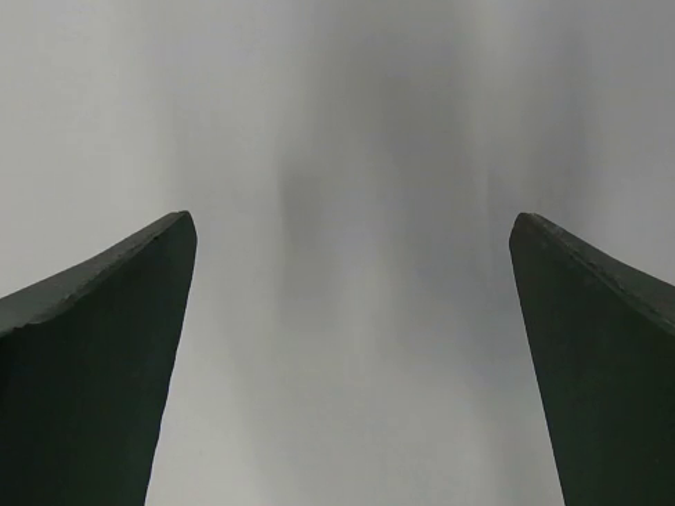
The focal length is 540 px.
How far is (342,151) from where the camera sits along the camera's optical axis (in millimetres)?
200

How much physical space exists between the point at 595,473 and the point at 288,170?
14.6 centimetres

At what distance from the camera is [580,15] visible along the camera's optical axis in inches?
6.81

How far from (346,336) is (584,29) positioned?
0.134 metres

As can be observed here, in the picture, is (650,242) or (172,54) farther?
(172,54)

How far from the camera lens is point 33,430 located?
3.11 inches

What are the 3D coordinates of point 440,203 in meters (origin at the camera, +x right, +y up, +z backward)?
(0.037, 0.017, -0.191)

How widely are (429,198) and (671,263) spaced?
3.19 inches

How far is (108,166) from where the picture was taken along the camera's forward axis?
23.4 cm

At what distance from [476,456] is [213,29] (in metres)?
0.192

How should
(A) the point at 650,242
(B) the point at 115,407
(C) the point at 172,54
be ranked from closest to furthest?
(B) the point at 115,407
(A) the point at 650,242
(C) the point at 172,54

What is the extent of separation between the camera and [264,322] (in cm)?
21.6

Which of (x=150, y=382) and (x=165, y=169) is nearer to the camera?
(x=150, y=382)

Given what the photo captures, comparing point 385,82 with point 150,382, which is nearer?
point 150,382

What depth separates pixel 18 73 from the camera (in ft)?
0.810

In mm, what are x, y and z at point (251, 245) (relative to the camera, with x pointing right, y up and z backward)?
(-34, 3, -215)

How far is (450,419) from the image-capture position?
197 mm

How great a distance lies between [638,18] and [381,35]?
8.4 cm

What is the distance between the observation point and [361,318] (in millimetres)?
203

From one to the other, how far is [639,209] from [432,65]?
0.277ft

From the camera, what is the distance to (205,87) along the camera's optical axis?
216mm

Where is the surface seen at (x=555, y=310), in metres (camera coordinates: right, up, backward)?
(0.048, -0.013, -0.117)

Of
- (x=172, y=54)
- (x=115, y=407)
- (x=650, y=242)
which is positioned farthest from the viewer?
(x=172, y=54)
